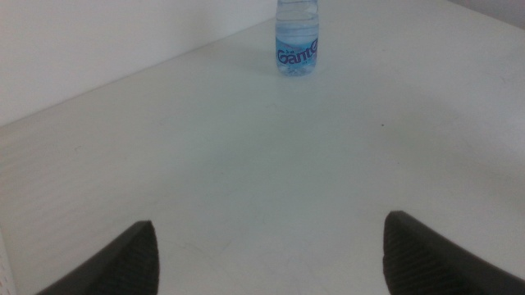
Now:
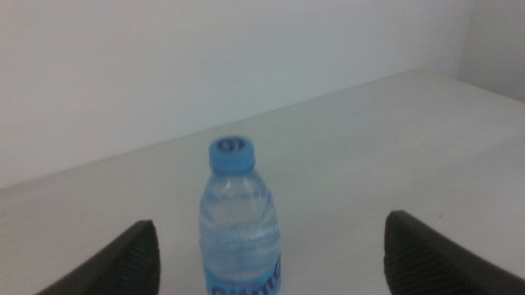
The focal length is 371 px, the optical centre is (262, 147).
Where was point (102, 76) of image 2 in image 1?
[70, 14]
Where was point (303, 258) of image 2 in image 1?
[271, 168]
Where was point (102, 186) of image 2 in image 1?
[88, 119]
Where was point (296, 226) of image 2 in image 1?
[265, 142]
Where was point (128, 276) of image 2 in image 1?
on the gripper
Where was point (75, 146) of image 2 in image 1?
[56, 83]
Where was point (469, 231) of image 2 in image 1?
[407, 135]
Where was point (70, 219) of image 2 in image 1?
[66, 151]
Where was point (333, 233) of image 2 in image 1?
[296, 146]
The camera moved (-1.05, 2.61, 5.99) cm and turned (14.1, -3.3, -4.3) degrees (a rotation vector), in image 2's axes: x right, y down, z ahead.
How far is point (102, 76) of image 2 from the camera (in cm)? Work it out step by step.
Same point in image 1: (70, 14)
Lens distortion: small
Corrected for the turn = (70, 14) rotated by (-14.1, 3.3, 4.3) degrees = (113, 101)
Disparity in y = 101 - 76 = 25 px
Pixels from centre = 101 - 147 = -46 px
Depth = (focal length * move down - pixels from centre * move ahead) / disparity = (371 * 2.61 - (-46) * 5.99) / 25 = (968.31 - (-275.54)) / 25 = 1243.85 / 25 = 49.8 cm
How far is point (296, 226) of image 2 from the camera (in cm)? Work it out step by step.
Same point in image 1: (265, 142)
Lens distortion: small
Corrected for the turn = (265, 142) rotated by (-14.1, 3.3, 4.3) degrees = (284, 236)
Disparity in x = 284 - 296 = -12 px
Pixels from centre = 284 - 262 = 22 px
Depth = (focal length * move right - pixels from centre * move ahead) / disparity = (371 * (-1.05) - 22 * 5.99) / (-12) = (-389.55 - 131.78) / (-12) = -521.33 / (-12) = 43.4 cm
